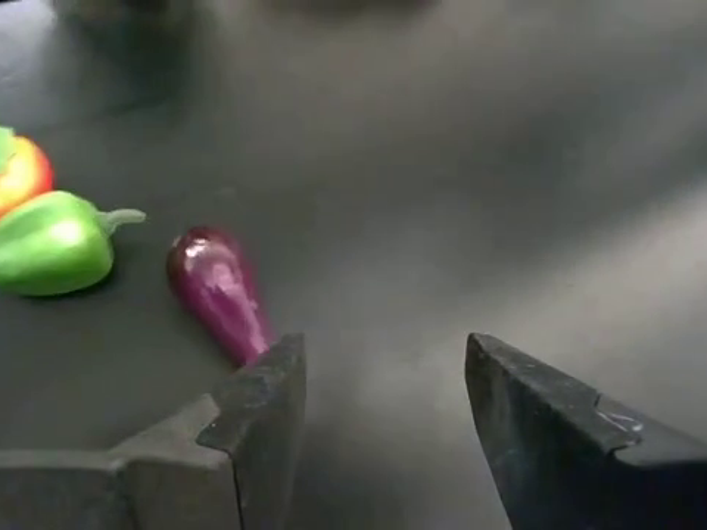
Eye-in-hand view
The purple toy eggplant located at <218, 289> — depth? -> 151 millimeters
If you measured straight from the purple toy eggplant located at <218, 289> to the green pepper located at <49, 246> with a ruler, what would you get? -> 50 millimeters
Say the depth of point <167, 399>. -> 156 millimeters
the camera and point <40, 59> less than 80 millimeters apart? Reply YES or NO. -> NO
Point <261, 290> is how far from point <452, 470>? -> 94 millimeters
